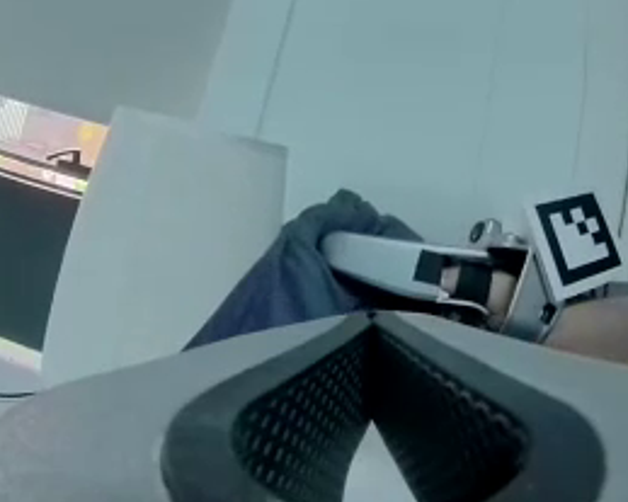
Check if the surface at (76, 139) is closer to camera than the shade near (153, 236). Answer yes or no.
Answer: no
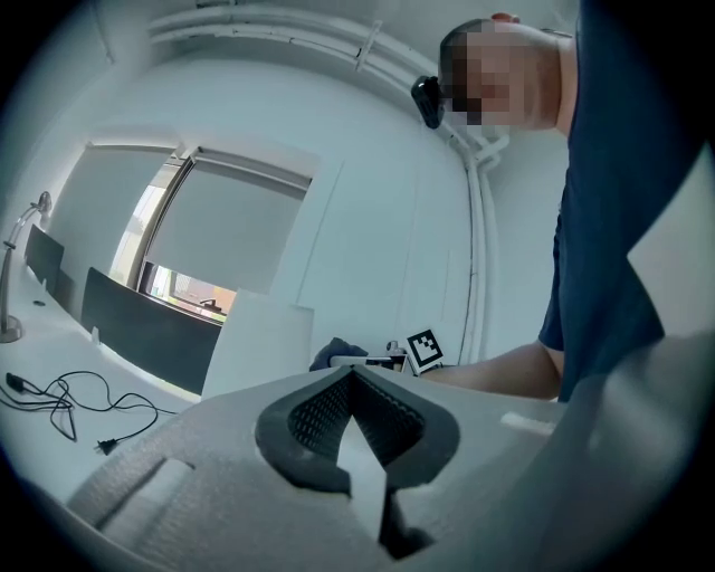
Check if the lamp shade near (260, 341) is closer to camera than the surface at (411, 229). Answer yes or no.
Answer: yes
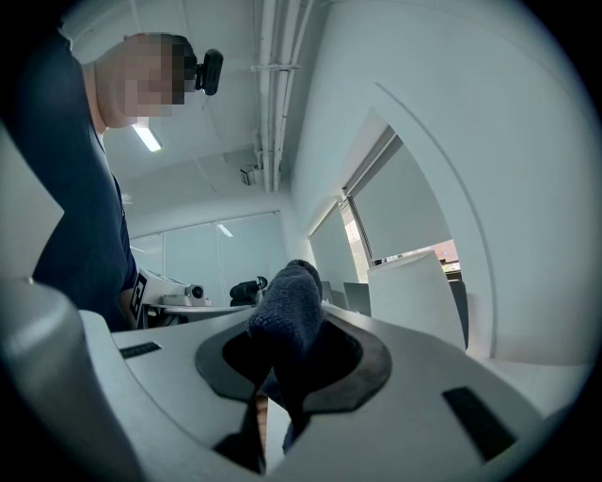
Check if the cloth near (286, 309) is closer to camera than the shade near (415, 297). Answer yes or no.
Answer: yes
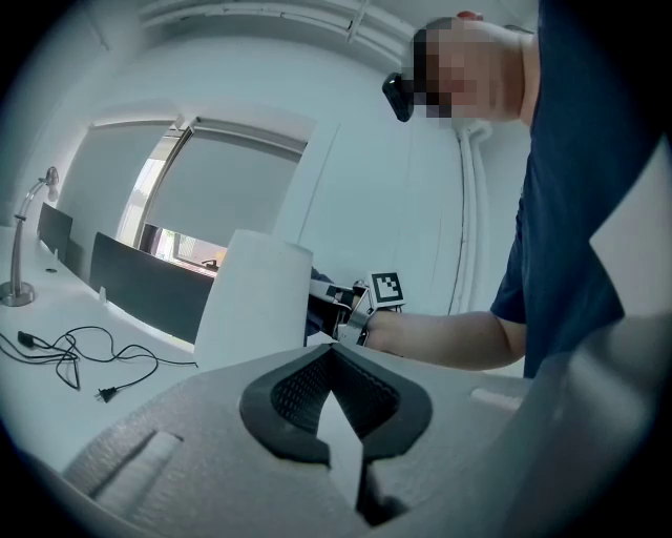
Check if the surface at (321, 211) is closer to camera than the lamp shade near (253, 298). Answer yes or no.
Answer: no
